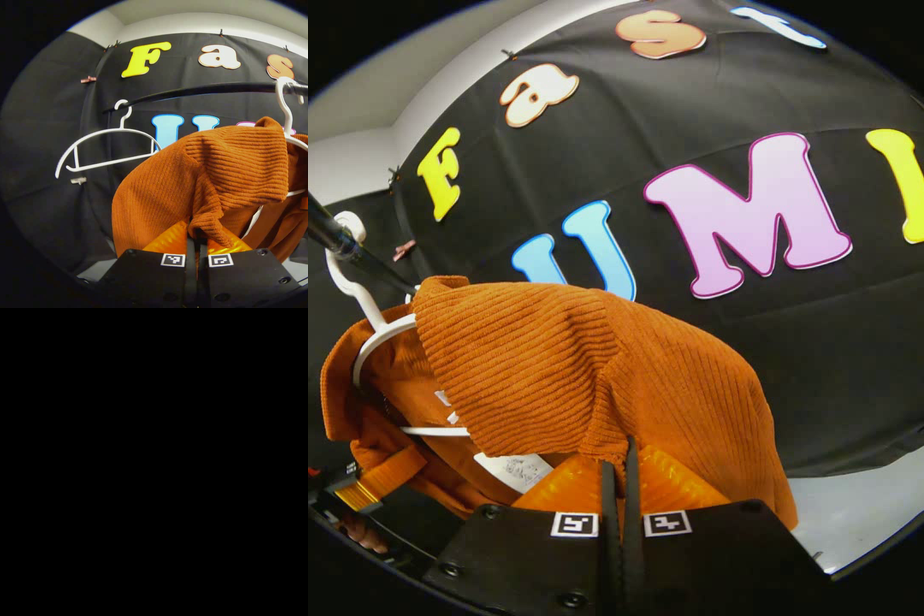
Input: How much distance separates the camera from the orange ribbed sweater near 223,171?
Output: 8.6 centimeters
Input: What distance is the black rail near 223,89 from the camera at?
Output: 13.9 centimeters
Input: Of the spot at pixel 198,58 and the spot at pixel 100,110, which has the smaller depth?
Output: The spot at pixel 198,58
Input: Give the depth of the spot at pixel 88,164 relative to the camera.
Output: 87.3 centimeters
Input: Report the depth value at the spot at pixel 139,202.
Output: 13.4 centimeters
Input: What's the camera depth reading for the spot at pixel 212,212?
Output: 8.5 centimeters
Input: What's the camera depth reading for the spot at pixel 163,253?
Output: 6.1 centimeters
Input: distance from camera to the spot at pixel 271,140?
Output: 7.6 centimeters
